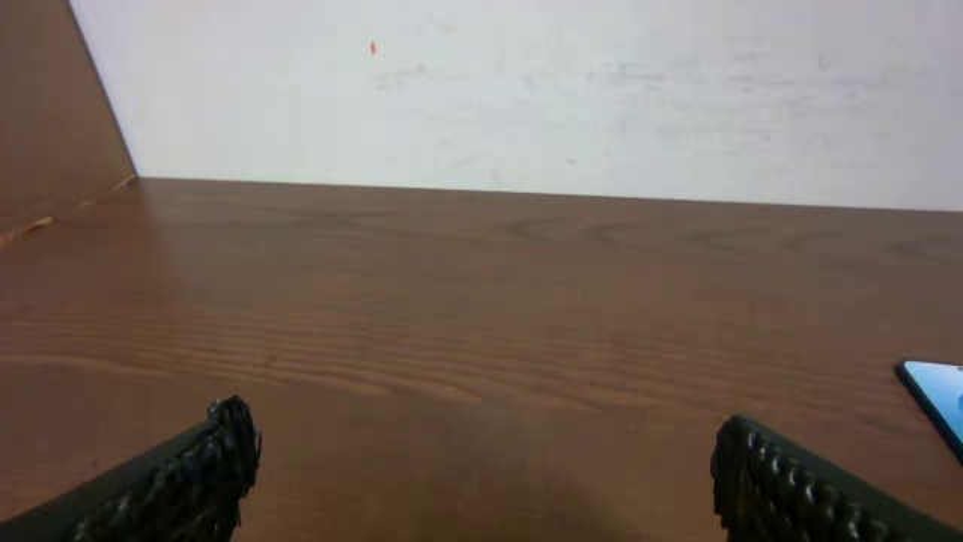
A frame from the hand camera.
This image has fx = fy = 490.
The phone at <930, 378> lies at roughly 13 inches from the camera.
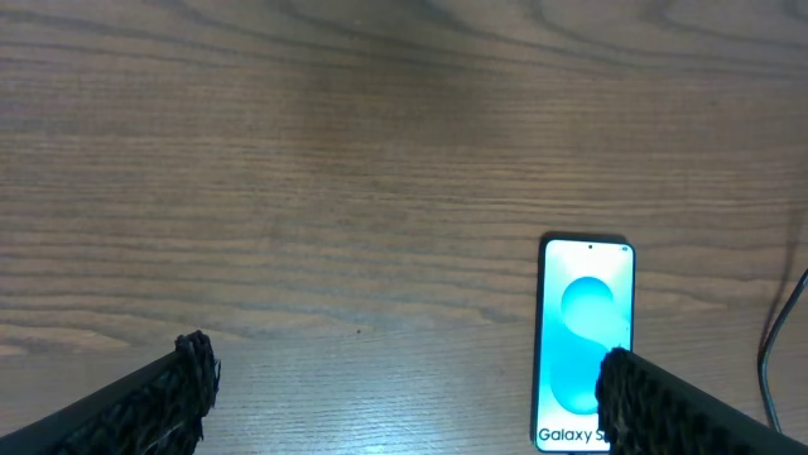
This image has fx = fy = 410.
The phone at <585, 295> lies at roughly 12 inches from the camera.
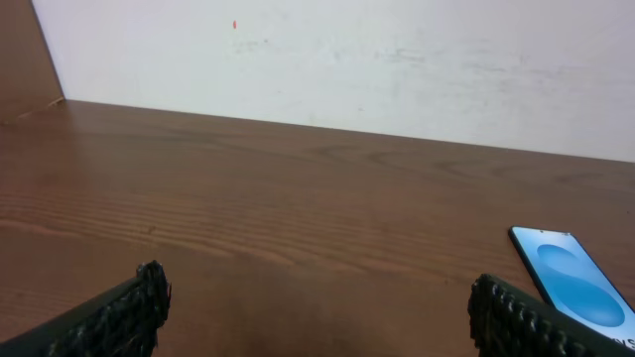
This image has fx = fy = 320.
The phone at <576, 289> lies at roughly 12 inches from the camera.
